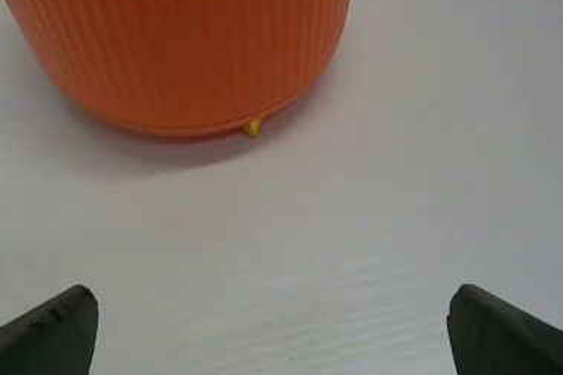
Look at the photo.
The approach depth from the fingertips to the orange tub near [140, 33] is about 0.093 m.
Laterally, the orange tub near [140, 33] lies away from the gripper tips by 0.044 m to the left.
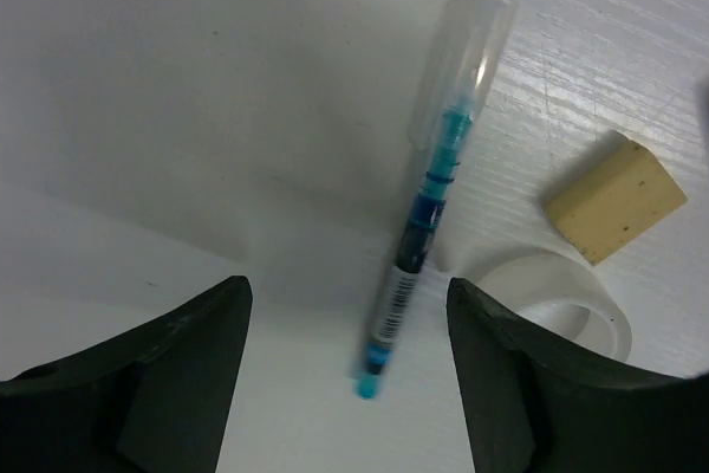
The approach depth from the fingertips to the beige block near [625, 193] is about 0.008 m.
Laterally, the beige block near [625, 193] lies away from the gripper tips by 0.079 m to the right.
